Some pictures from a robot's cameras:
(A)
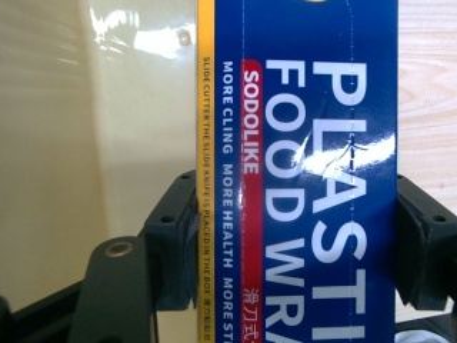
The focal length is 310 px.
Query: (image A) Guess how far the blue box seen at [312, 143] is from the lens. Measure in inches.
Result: Depth: 3.1 in.
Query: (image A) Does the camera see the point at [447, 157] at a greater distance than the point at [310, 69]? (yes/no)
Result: Yes.
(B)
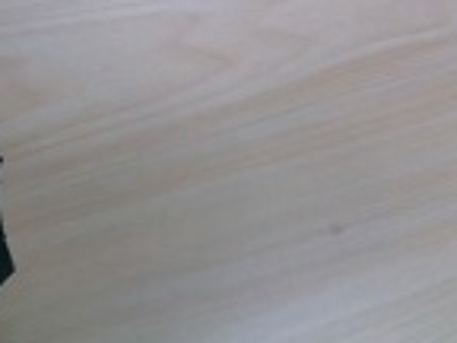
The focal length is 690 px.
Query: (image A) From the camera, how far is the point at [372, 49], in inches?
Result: Roughly 3.1 in.
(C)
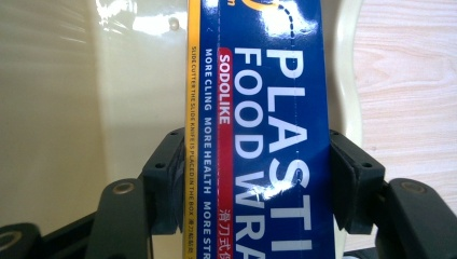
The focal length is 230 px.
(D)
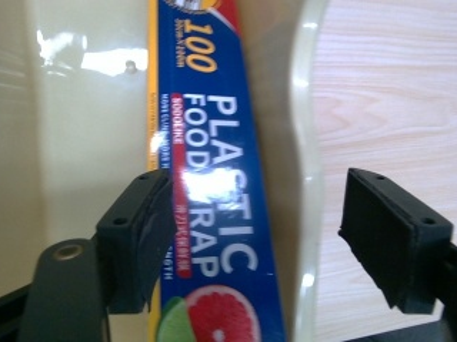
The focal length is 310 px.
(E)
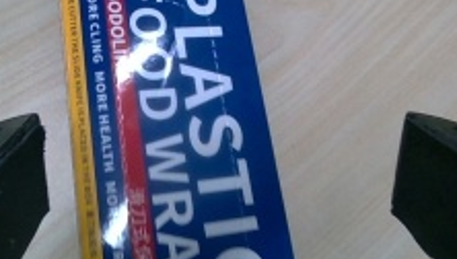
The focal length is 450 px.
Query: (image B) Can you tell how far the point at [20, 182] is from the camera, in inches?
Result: About 10.5 in.
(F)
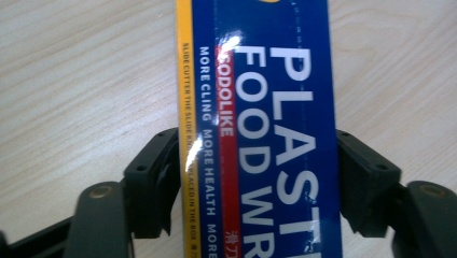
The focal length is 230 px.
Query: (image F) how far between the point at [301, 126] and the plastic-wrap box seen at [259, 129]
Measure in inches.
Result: It comes to 0.5 in.
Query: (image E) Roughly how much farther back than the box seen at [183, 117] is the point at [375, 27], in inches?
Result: 3.7 in.
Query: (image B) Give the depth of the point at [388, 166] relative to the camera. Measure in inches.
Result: Around 12.9 in.
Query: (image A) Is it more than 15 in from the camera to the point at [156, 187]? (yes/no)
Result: No.
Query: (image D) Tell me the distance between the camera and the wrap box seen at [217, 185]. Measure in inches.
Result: It's roughly 5.5 in from the lens.
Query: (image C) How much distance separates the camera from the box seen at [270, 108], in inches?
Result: About 3.3 in from the camera.
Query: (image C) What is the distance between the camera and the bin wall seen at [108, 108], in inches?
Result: Roughly 8.6 in.
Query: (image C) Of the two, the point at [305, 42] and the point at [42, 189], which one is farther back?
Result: The point at [42, 189].
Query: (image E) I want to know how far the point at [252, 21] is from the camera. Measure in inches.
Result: The camera is 7.3 in from the point at [252, 21].
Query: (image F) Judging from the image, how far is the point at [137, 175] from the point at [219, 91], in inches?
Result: I get 1.3 in.
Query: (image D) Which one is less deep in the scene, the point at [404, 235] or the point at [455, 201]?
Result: Going with the point at [404, 235].
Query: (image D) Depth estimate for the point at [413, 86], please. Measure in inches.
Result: Depth: 11.8 in.
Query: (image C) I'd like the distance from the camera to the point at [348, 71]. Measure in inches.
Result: It's roughly 3.9 in from the lens.
